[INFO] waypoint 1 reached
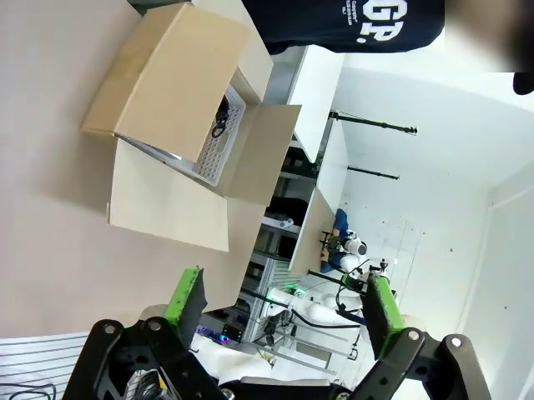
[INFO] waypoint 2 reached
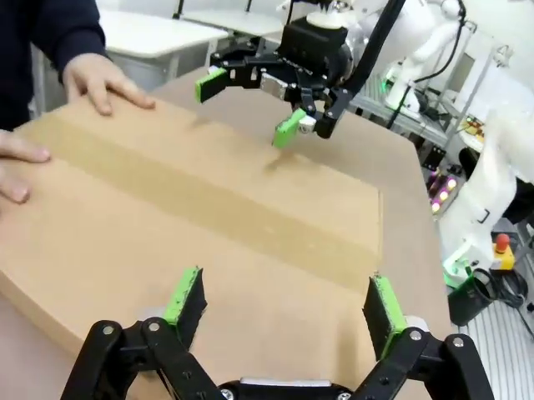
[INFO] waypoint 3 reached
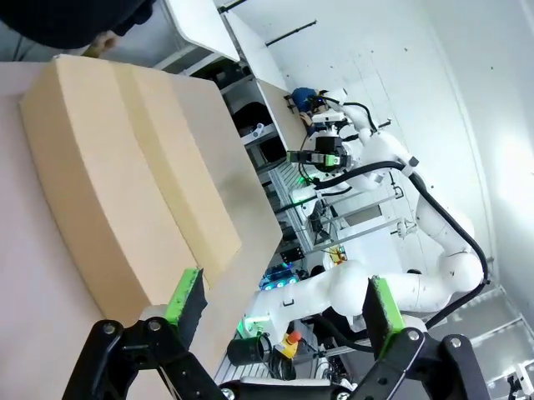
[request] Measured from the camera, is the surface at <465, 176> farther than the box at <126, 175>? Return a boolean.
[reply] true
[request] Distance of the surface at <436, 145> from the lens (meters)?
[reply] 2.77m
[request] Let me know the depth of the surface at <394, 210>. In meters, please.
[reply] 3.08m
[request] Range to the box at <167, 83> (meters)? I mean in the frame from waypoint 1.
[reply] 0.39m
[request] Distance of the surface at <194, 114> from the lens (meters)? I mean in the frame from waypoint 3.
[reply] 0.77m
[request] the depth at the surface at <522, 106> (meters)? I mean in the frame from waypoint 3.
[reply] 1.53m
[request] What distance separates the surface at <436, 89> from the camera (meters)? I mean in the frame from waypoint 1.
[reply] 1.72m
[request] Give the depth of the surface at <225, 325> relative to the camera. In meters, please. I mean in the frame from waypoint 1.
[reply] 1.97m
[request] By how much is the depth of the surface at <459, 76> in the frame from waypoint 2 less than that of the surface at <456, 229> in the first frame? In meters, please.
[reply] 1.05m
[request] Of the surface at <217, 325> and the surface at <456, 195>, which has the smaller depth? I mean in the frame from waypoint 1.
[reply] the surface at <217, 325>
